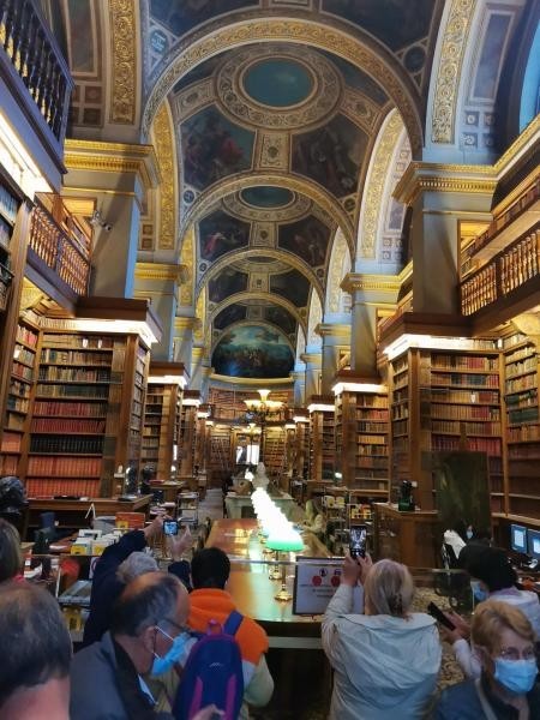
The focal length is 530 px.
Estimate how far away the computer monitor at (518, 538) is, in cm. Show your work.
Edges: (518, 525), (519, 552)
True span ≈ 27.3 cm
Apparent span = √((519 - 518)² + (552 - 525)²) = 27 px
Distance = focal length · true span / apparent span = 530 · 27.3 / 27 = 535.9 cm
